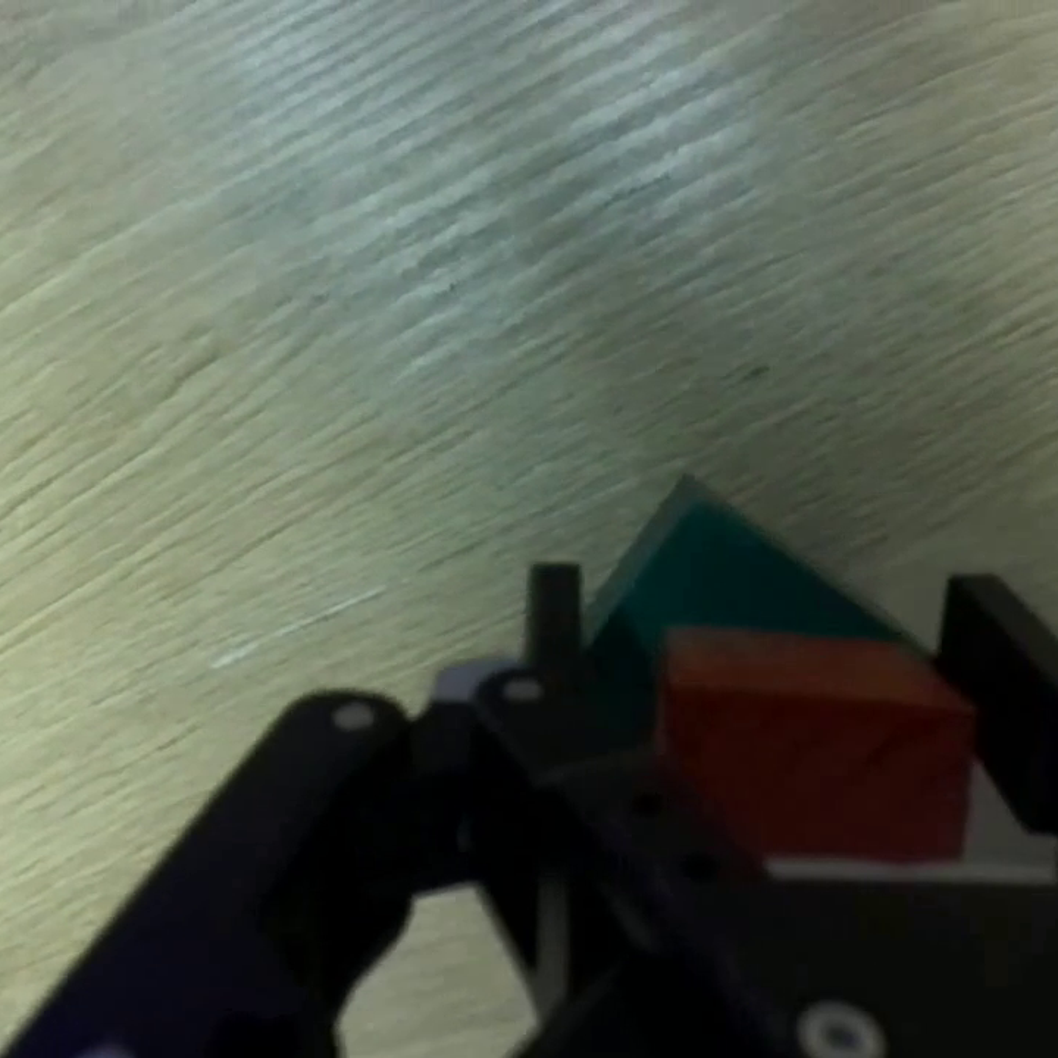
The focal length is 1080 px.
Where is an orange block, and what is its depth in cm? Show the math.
Position in the image: (814, 729)
Endpoints: (658, 736), (972, 757)
Apparent size = √((972 - 658)² + (757 - 736)²) = 315 px
Physical size ≈ 4.3 cm
Depth = focal length · physical size / apparent size = 1080 · 4.3 / 315 = 14.7 cm
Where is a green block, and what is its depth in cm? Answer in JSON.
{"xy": [704, 570], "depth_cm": 17.4}
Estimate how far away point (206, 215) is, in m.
0.224
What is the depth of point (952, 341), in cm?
21.4
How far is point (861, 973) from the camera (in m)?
0.077
